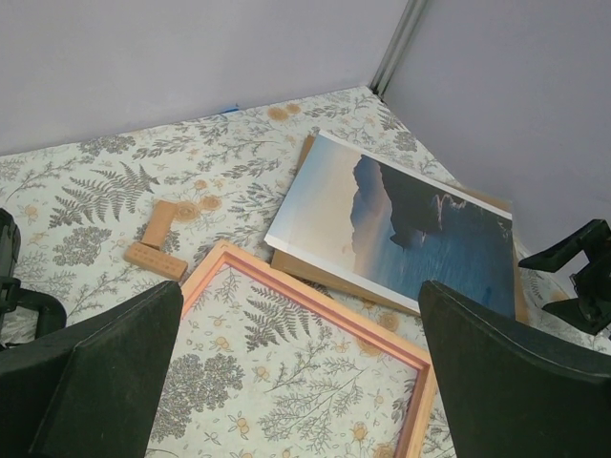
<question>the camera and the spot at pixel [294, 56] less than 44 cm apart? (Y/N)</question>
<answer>N.</answer>
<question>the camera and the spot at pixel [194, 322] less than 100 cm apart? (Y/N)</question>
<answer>Y.</answer>
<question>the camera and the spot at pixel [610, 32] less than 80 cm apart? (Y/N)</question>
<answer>Y.</answer>
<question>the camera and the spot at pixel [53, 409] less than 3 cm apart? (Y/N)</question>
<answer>N.</answer>
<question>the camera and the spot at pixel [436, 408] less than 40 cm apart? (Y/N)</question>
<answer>N.</answer>
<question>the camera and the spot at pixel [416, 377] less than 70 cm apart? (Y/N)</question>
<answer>Y.</answer>
